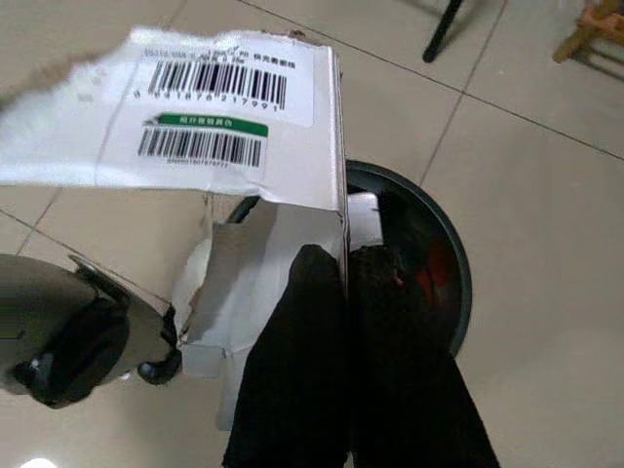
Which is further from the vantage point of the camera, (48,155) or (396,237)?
(396,237)

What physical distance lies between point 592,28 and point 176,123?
30.42 inches

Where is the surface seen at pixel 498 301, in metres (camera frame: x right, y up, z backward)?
(0.290, -0.113, -0.606)

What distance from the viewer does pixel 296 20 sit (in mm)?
734

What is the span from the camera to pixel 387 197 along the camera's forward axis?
44.0 cm

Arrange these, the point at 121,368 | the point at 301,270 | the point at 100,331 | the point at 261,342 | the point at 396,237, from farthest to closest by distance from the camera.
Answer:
1. the point at 396,237
2. the point at 121,368
3. the point at 100,331
4. the point at 301,270
5. the point at 261,342

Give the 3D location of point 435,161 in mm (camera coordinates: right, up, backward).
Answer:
(211, 114, -669)

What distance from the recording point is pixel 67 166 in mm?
88

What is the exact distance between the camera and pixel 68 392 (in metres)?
0.28

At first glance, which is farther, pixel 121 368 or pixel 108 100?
pixel 121 368

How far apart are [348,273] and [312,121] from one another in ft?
0.16

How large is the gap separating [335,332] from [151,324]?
0.40 m

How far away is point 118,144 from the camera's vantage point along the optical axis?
92mm

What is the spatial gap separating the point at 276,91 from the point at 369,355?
80 mm

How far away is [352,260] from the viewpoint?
89 millimetres

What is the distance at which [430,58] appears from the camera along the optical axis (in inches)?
27.59

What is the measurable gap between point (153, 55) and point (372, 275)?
89mm

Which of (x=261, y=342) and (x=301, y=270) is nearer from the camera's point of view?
(x=261, y=342)

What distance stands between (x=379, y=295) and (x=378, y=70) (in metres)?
0.71

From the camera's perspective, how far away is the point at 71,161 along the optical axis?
8.8cm

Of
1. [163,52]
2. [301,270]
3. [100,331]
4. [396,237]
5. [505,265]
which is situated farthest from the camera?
[505,265]

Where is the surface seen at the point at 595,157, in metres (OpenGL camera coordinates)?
(0.488, 0.122, -0.673)

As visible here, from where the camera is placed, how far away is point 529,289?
2.001 ft
